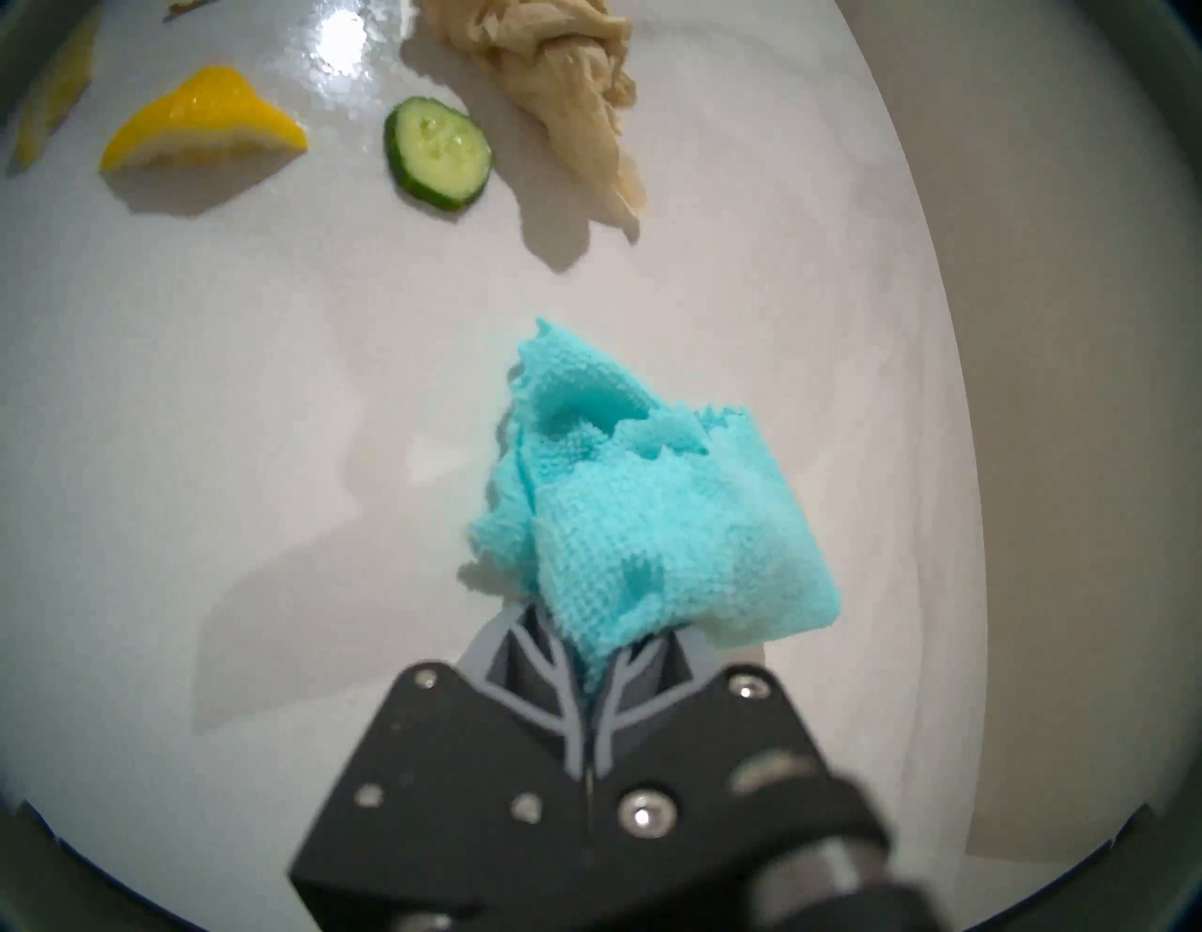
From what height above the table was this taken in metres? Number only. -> 0.099
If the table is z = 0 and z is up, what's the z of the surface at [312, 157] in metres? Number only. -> 0.000
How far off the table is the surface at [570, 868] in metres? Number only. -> 0.060
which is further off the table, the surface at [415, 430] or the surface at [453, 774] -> surface at [453, 774]
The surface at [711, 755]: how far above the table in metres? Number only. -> 0.061
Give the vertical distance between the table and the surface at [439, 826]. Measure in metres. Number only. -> 0.047
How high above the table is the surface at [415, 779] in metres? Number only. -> 0.041
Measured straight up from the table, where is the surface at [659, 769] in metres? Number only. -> 0.058
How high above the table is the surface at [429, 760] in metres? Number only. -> 0.039
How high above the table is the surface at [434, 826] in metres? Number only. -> 0.047
